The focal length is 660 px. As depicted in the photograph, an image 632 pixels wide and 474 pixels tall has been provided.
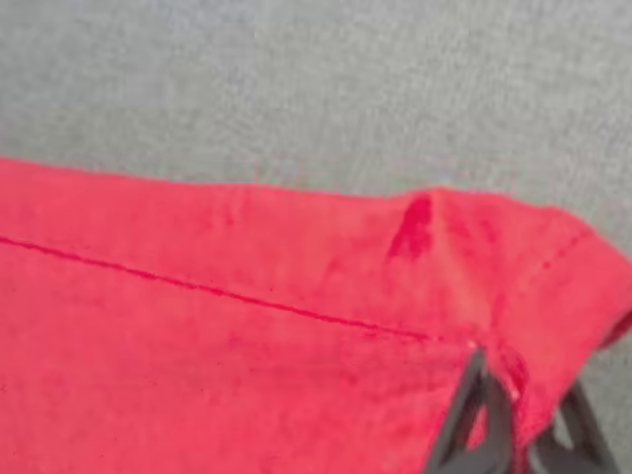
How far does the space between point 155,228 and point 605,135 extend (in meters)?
0.140

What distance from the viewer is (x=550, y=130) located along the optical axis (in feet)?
0.672

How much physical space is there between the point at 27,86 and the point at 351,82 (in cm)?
13.1

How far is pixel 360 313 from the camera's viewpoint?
0.609ft

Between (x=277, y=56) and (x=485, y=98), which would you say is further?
(x=277, y=56)

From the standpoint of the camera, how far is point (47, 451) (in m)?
0.215

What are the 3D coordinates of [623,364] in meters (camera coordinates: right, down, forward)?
(0.085, 0.035, 0.170)

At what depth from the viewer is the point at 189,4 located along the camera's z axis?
280mm

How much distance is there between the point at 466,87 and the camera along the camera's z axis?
222 mm

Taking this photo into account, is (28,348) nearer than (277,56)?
Yes

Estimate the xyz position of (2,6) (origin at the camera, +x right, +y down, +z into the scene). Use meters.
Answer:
(-0.121, -0.091, 0.319)

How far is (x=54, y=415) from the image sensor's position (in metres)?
0.218

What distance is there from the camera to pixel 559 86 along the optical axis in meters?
0.209

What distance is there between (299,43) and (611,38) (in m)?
0.109

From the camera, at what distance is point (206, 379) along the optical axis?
20.3 centimetres

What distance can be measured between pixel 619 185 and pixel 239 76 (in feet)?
0.459
